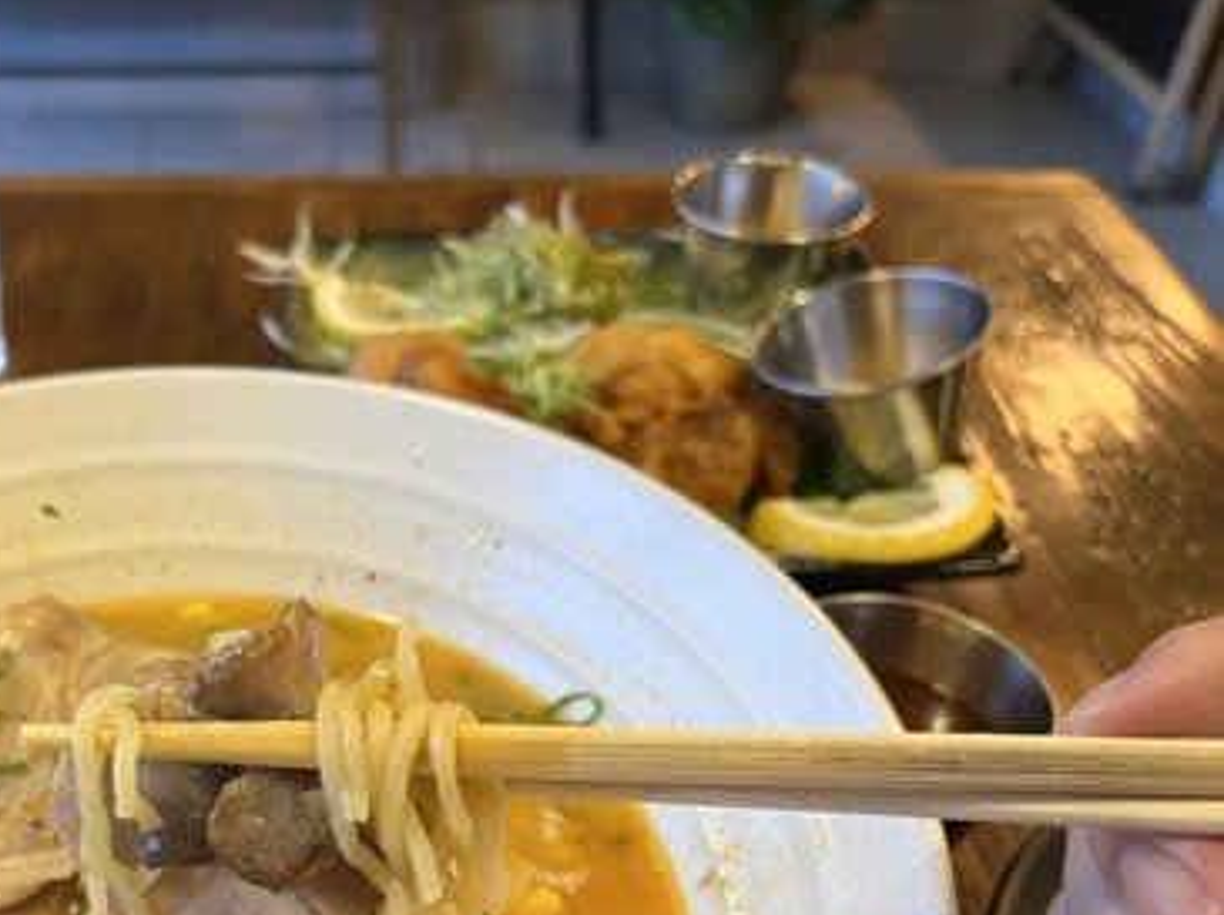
The width of the silver bowl located at (880,363) is 53 millimeters.
The longest side of the lemon slice located at (883,521) is approximately 55 millimeters.
